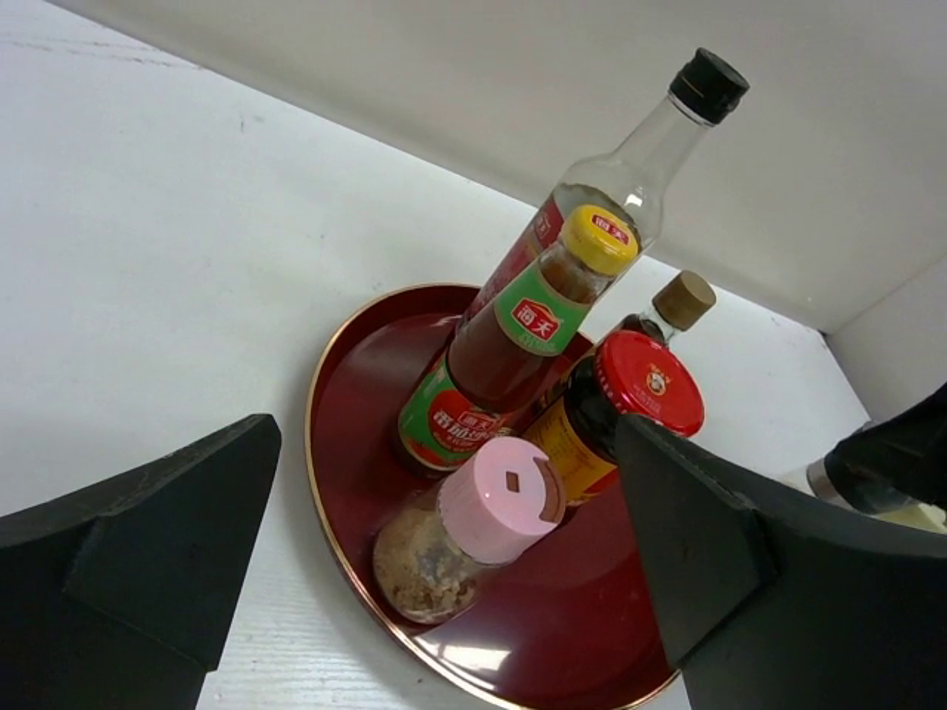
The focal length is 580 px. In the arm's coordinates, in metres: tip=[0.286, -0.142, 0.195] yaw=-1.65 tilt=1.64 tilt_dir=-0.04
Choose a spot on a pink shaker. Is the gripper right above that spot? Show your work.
Pink shaker: at (496, 502)
Spot straight below the gripper: (263, 639)
Offset right in the picture ≈ 0.061 m
Offset up in the picture ≈ 0.032 m
Picture right, in the arm's axes = (cos(yaw), sin(yaw)) = (cos(-1.65), sin(-1.65)) = (-0.079, -0.997)
Picture up, in the arm's axes = (-sin(yaw), cos(yaw)) = (0.997, -0.079)
Move = offset right * picture right + offset up * picture up = 0.061 * (-0.079, -0.997) + 0.032 * (0.997, -0.079) = (0.027, -0.063) m
Goal = tip + move = (0.286, -0.142) + (0.027, -0.063) = (0.313, -0.205) m
Distance to move = sqrt(0.027^2 + (-0.063)^2) = 0.069 m
Lined up (within 0.02 m)? 0.069 >= 0.02, so no
